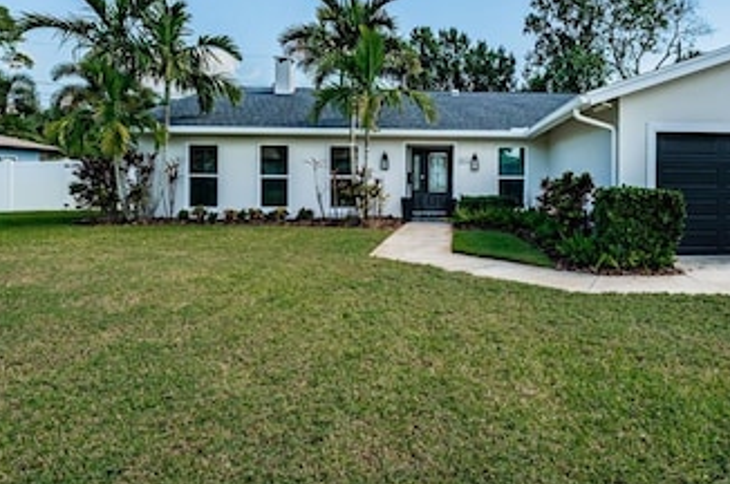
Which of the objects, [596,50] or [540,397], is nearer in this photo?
[540,397]

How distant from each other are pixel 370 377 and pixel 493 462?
1445 mm

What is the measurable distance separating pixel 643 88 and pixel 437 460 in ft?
23.5

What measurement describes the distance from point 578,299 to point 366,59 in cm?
901

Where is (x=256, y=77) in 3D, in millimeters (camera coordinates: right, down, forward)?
(-3551, -5783, 21330)

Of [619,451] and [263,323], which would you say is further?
[263,323]

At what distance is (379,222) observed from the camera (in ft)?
49.2

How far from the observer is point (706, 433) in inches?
119

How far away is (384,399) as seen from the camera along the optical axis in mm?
3887

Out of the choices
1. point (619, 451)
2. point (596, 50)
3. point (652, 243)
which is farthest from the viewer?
point (596, 50)

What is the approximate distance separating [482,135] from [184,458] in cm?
1307

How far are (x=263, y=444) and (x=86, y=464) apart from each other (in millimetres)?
799

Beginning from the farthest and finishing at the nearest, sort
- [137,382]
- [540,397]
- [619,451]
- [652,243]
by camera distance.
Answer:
[652,243]
[137,382]
[540,397]
[619,451]

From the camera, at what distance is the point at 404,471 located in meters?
2.99

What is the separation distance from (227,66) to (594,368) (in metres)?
13.5

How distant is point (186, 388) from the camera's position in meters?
4.38

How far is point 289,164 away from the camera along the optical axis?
53.5 feet

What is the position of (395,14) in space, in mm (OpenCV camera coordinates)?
(808, -5807, 14724)

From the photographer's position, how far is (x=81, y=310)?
22.1ft

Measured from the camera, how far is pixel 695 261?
27.1ft

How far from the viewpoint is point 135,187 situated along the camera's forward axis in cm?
1630

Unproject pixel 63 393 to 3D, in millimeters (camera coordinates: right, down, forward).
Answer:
(-1829, 923, 4452)

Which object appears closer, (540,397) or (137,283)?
(540,397)
